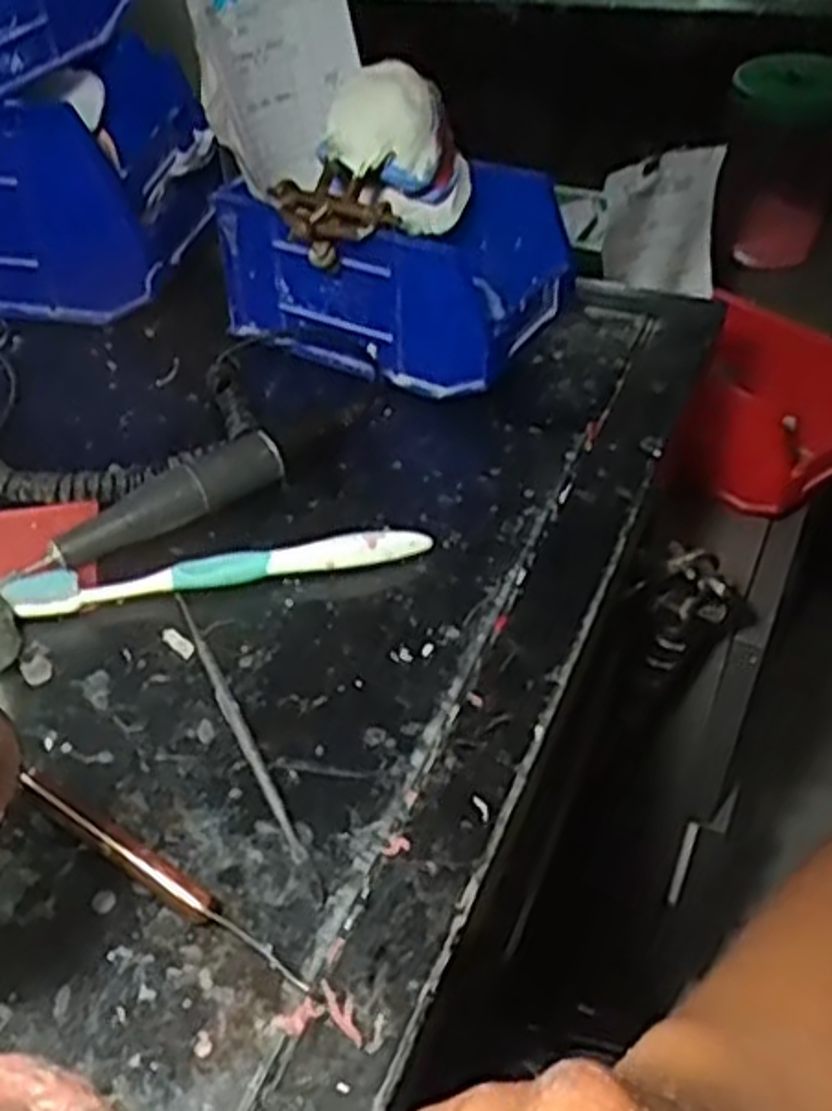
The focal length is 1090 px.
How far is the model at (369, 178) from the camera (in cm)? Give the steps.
Edges: (270, 202), (451, 130)
Actual size ~ 9.6 cm
Size in the image = sqrt((451 - 270)**2 + (202 - 130)**2) = 195 px
Depth = focal length * actual size / size in the image = 1090 * 9.6 / 195 = 53.7 cm
